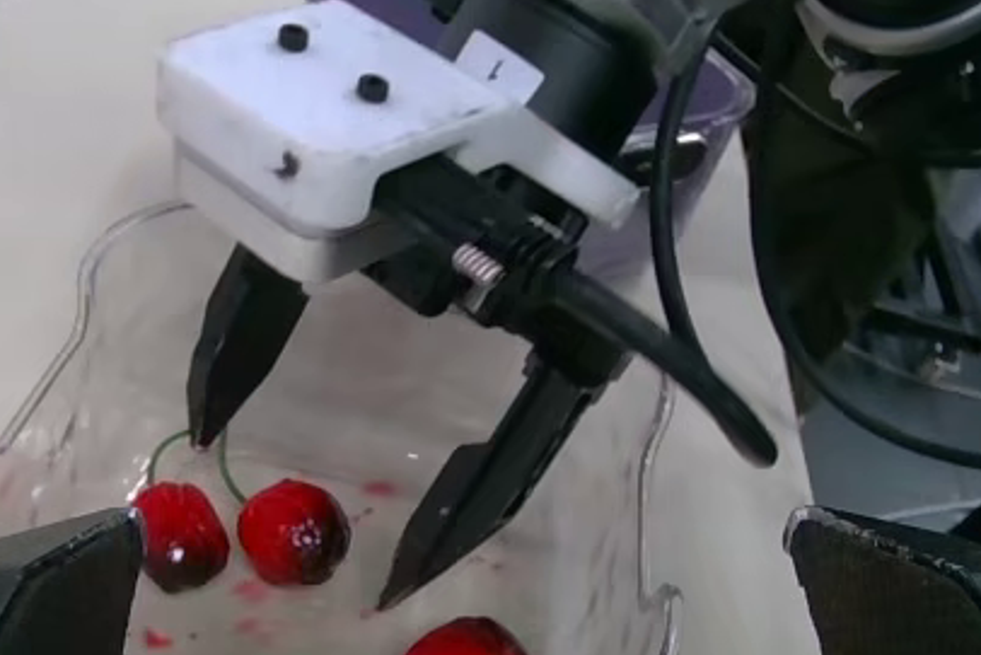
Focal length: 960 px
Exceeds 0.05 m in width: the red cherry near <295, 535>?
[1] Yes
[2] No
2
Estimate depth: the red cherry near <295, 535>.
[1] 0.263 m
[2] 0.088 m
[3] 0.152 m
1
